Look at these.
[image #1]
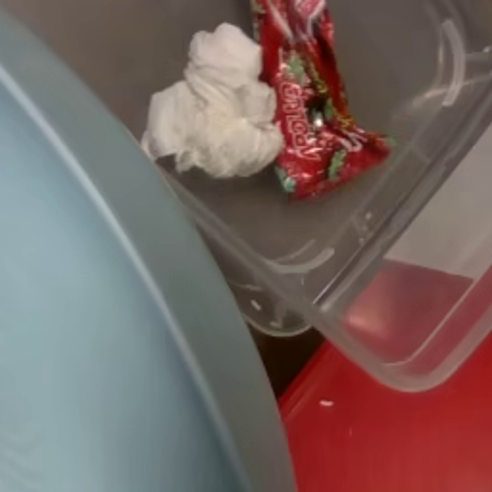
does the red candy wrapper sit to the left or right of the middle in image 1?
right
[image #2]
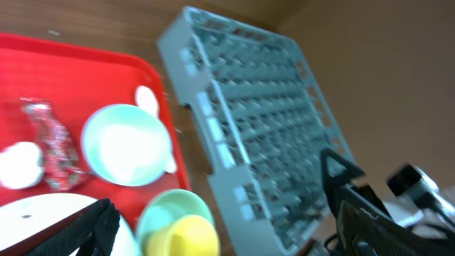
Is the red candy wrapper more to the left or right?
left
